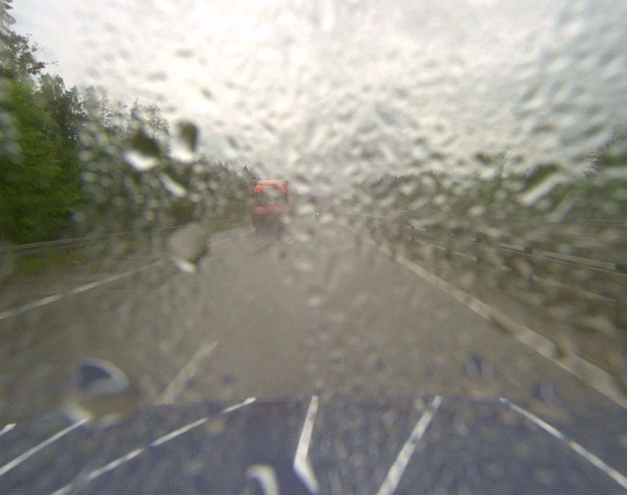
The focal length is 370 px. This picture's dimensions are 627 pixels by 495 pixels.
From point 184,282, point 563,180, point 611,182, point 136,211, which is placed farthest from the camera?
point 563,180

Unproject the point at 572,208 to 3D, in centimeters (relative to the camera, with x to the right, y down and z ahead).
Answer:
(2028, -312, 2821)

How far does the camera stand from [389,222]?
19005 millimetres

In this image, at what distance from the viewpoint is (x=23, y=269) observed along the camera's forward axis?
455 inches

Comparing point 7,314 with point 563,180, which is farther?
point 563,180

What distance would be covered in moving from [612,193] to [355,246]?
71.0 ft

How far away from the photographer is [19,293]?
815 cm

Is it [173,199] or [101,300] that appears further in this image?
[173,199]

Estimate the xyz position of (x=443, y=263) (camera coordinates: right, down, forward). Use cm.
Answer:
(388, 43, 1097)

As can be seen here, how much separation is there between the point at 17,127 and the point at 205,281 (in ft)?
32.1

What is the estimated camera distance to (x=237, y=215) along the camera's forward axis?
5154 cm

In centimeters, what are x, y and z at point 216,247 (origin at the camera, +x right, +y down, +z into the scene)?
(-438, -8, 1670)

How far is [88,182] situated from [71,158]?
1.23 meters

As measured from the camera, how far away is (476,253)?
7.84 meters

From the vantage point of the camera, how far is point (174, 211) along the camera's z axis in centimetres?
2840

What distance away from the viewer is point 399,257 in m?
11.8

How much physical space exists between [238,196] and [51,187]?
36526 millimetres

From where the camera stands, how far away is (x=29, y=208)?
46.1 feet

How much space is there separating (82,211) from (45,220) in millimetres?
3224

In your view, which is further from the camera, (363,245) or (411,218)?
(411,218)

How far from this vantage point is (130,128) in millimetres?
65413

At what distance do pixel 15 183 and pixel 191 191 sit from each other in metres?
21.2

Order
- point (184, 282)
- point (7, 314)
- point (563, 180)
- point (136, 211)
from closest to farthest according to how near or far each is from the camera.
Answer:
point (7, 314) < point (184, 282) < point (136, 211) < point (563, 180)
